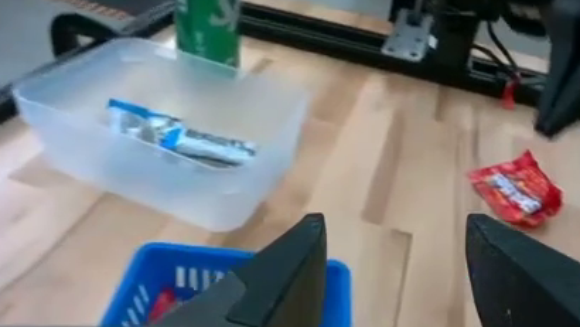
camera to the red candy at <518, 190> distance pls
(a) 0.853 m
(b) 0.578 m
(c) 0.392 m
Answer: (c)
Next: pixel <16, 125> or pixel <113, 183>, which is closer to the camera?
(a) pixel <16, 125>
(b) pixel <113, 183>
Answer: (b)
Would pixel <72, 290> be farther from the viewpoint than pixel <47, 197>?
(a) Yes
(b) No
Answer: (b)
